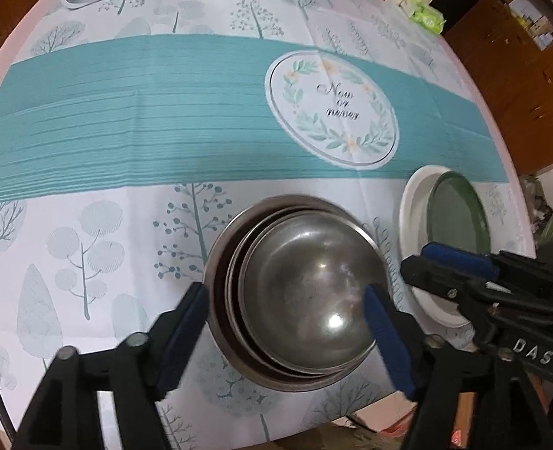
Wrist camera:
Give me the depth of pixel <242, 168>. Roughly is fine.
25 centimeters
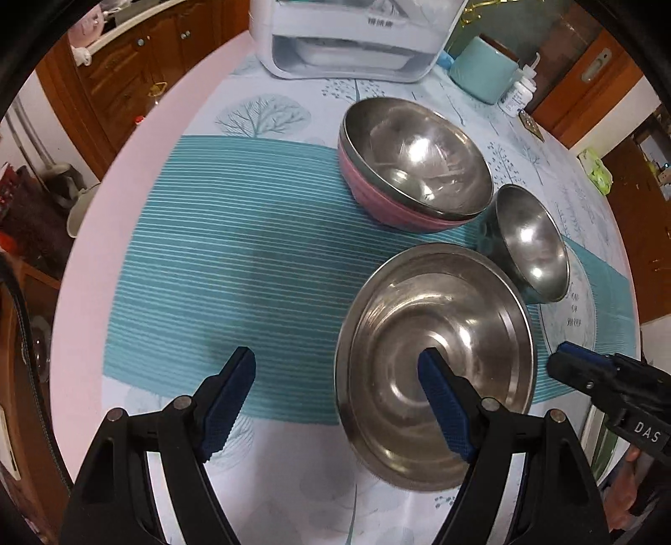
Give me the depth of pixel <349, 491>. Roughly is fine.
14 centimeters
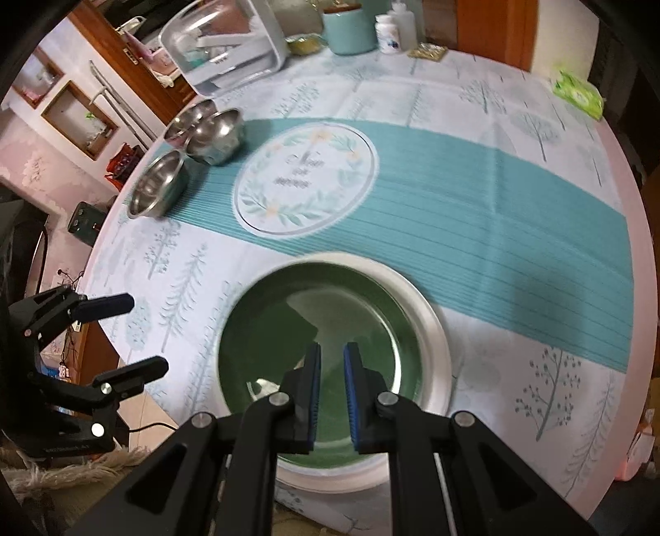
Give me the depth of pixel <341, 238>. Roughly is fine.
26 centimeters
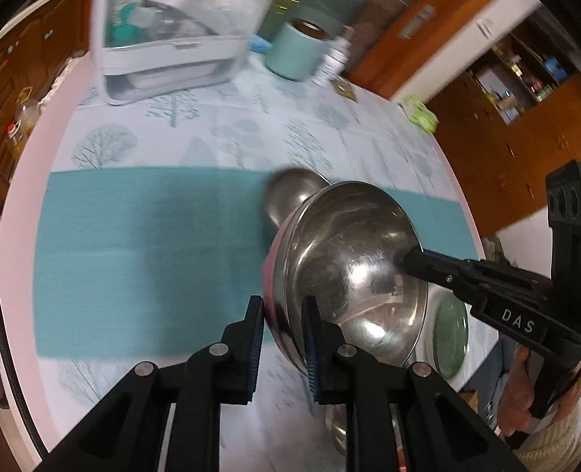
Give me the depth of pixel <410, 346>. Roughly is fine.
14 centimeters
